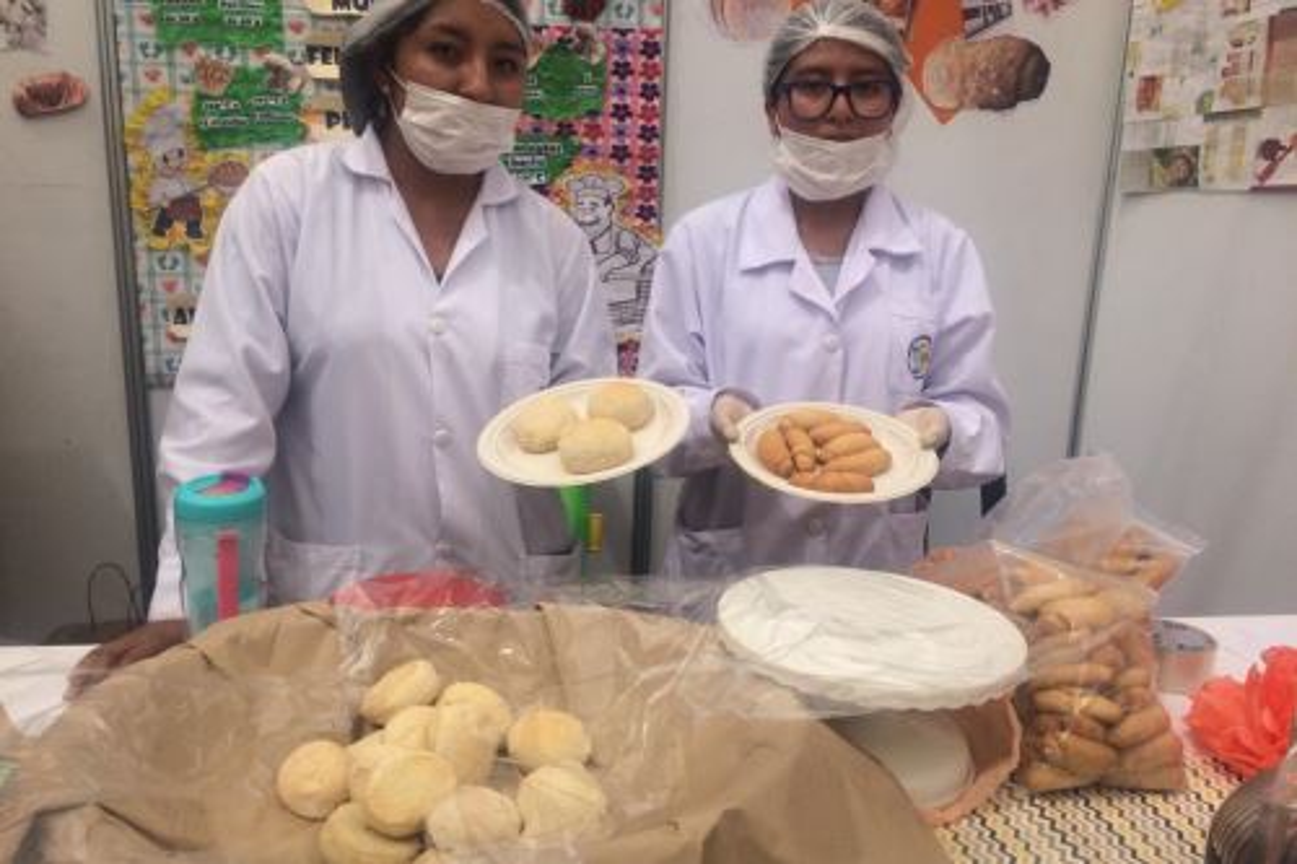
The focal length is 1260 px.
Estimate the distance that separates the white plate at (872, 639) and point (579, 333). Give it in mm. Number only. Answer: 767
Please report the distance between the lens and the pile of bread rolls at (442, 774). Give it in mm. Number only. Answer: 1034
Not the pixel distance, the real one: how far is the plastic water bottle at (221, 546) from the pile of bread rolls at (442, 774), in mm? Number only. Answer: 336
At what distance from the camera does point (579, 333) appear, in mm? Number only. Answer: 1752
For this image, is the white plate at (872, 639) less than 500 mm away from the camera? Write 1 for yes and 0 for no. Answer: 0
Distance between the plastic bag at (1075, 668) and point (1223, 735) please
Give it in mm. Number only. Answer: 188
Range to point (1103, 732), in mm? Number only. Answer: 1113
